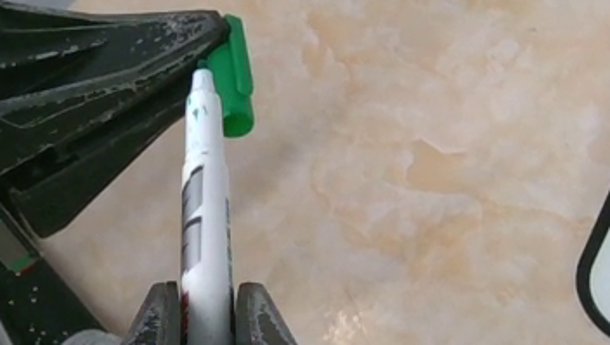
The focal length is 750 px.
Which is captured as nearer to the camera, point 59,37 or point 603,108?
point 59,37

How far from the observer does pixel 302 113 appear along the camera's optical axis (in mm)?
453

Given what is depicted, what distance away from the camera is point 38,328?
0.413 metres

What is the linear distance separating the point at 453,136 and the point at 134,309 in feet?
0.671

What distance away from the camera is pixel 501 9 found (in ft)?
1.441

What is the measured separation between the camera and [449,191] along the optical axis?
0.397 m

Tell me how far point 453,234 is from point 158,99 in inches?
8.22

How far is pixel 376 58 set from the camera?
454 millimetres

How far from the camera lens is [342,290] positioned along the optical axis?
390mm

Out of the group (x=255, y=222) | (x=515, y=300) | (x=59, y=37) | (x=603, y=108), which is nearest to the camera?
(x=59, y=37)

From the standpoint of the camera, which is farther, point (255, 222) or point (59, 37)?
point (255, 222)

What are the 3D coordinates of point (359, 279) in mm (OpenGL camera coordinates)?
(27, -56, -390)

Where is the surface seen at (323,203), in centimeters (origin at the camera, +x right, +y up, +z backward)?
(0.9, -1.8, -41.9)

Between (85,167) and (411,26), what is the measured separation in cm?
28.4

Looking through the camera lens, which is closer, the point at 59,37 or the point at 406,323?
the point at 59,37

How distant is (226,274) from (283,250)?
0.278 metres

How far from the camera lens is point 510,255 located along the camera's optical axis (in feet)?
1.213

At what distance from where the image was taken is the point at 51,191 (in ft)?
0.707

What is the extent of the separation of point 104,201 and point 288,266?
14.1 centimetres

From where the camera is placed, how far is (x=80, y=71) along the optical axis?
218 mm

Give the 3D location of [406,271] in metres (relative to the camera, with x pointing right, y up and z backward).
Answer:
(0.050, -0.050, -0.383)

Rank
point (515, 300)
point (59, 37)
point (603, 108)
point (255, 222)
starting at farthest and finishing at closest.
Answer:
point (255, 222), point (603, 108), point (515, 300), point (59, 37)

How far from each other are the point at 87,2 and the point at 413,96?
286mm
